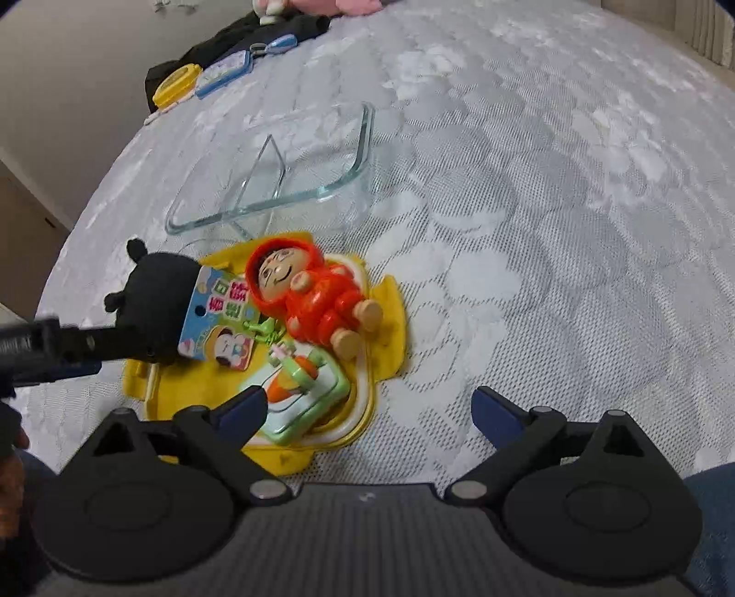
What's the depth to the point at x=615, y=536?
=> 3.5 cm
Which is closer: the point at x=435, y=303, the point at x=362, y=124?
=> The point at x=435, y=303
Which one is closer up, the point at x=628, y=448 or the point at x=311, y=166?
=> The point at x=628, y=448
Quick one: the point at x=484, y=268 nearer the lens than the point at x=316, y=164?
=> Yes
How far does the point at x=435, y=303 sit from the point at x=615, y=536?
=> 18.6 cm
